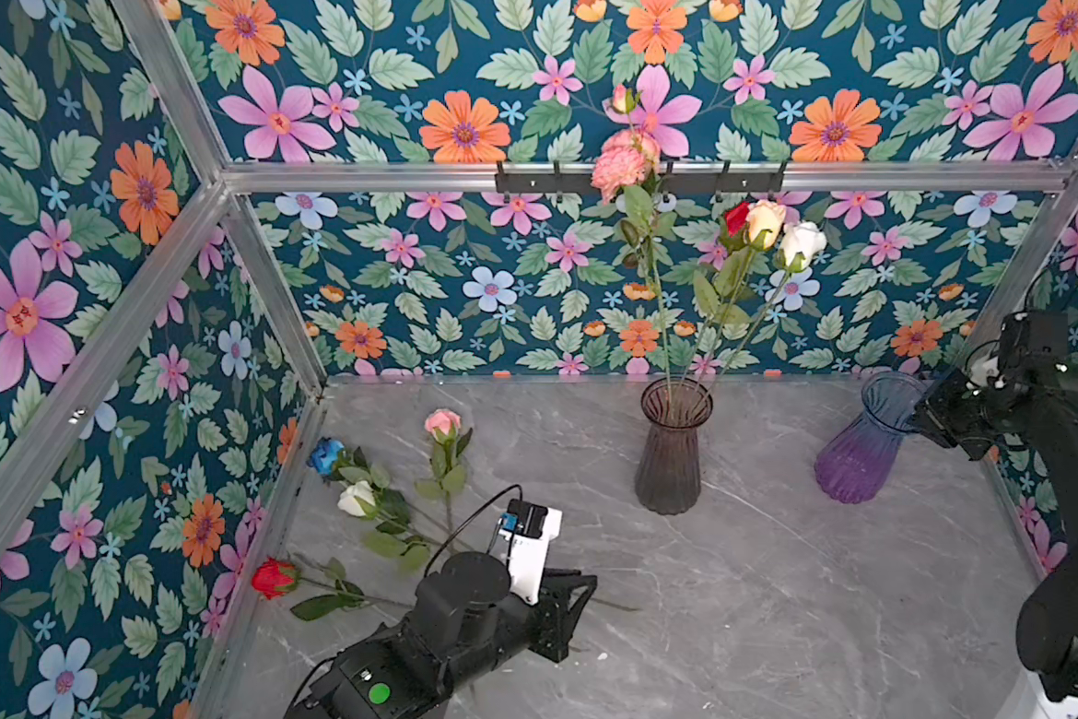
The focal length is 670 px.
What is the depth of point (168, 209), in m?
0.865
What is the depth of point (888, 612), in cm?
94.8
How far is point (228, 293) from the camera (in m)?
1.004
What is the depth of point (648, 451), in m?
0.974
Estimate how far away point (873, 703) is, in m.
0.869
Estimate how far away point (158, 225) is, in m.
0.847
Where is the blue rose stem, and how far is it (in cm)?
(328, 457), 104.8 cm
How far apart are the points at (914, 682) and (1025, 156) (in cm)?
73.9
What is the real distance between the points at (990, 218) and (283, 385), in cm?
117.5
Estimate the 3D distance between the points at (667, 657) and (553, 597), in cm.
35.2
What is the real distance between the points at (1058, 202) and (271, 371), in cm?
124.0
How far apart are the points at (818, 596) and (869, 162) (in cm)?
61.5
